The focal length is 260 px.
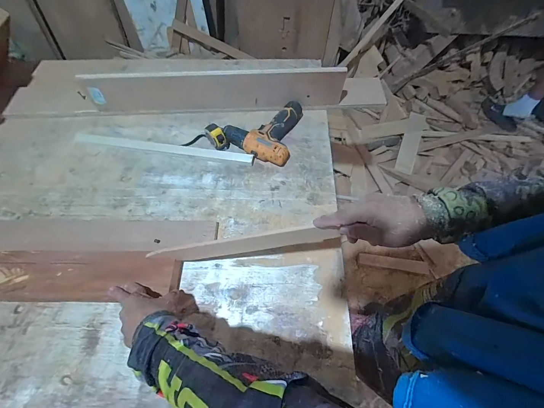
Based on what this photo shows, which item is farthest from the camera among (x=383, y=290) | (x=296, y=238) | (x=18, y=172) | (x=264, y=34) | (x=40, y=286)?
(x=264, y=34)

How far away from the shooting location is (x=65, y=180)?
0.673m

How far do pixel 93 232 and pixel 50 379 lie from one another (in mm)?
279

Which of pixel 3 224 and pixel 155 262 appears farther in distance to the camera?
pixel 3 224

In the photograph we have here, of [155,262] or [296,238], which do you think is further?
[155,262]

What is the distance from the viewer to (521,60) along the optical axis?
64.27 inches

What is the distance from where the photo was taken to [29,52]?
4.948 ft

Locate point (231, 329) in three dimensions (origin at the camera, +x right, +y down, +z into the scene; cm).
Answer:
(-7.9, 24.8, 51.0)

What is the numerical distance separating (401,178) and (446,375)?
4.918 feet

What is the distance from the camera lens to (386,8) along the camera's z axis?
4.805 ft

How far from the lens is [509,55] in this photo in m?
1.630

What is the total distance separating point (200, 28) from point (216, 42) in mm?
131

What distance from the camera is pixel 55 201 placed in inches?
25.19

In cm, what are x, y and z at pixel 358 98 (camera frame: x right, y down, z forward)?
(25.8, -31.4, 76.7)

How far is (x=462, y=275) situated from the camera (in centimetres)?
33.0

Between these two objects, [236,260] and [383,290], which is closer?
[236,260]

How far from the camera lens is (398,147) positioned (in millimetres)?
1613

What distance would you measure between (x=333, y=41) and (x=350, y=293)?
1494 mm

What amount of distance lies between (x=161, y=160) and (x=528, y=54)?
7.415 feet

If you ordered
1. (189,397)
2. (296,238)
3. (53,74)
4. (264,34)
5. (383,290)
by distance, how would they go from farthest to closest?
(264,34) > (383,290) > (53,74) > (296,238) > (189,397)

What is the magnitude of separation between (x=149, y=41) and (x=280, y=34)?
2.581 feet

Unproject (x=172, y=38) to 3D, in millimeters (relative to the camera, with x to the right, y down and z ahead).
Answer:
(-581, -969, 1510)

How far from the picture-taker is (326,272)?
0.557 metres
